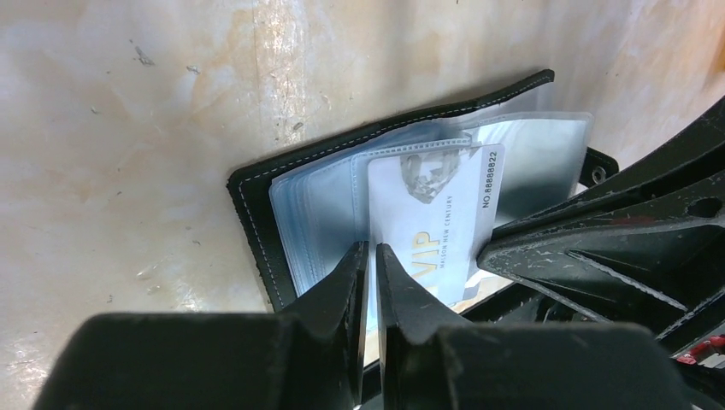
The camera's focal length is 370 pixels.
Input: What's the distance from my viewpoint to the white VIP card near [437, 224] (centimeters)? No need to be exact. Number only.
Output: 16
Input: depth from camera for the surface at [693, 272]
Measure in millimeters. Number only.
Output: 143
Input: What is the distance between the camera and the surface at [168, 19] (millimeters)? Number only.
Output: 91
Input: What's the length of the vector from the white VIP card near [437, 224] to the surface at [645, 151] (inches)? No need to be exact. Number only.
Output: 10
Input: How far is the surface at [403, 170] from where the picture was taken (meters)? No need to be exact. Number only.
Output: 0.14
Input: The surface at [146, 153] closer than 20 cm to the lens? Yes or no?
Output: Yes.
